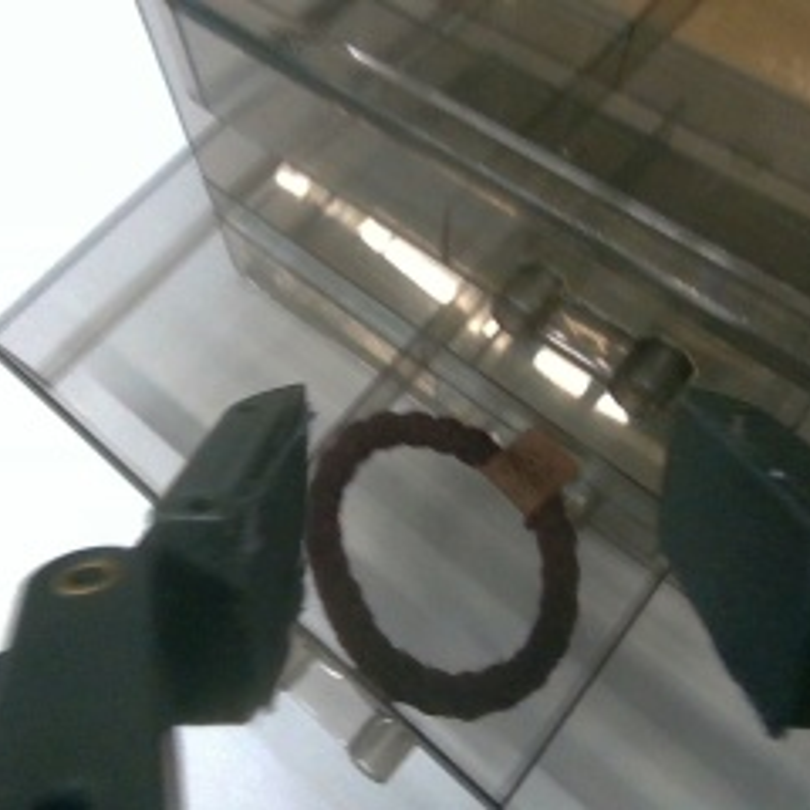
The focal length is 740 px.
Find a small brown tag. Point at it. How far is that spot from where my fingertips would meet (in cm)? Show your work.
Where the fingertips would meet: pixel (471, 460), depth: about 11.2 cm
Small brown tag: pixel (531, 467), depth: about 15.5 cm
Ahead = object depth - fingertip depth = 15.5 - 11.2 = 4.3 cm
Right of the fingertips: about 1.6 cm
Down from the fingertips: about 0.5 cm
Total distance = sqrt(ahead^2 + right^2 + down^2) = sqrt(4.3^2 + 1.6^2 + 0.5^2) = 4.6 cm
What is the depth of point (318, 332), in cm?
23.0
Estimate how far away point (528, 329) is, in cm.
13.2
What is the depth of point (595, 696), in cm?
18.3
